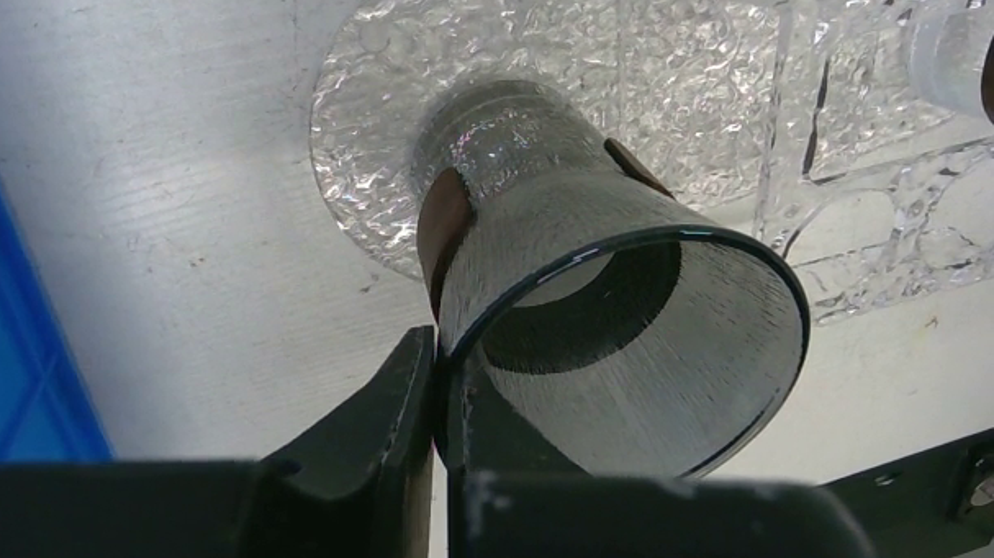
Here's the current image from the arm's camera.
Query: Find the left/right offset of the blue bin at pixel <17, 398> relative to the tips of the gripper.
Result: 12.8 centimetres left.
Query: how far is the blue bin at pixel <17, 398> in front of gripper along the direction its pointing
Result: 0.7 centimetres or so.
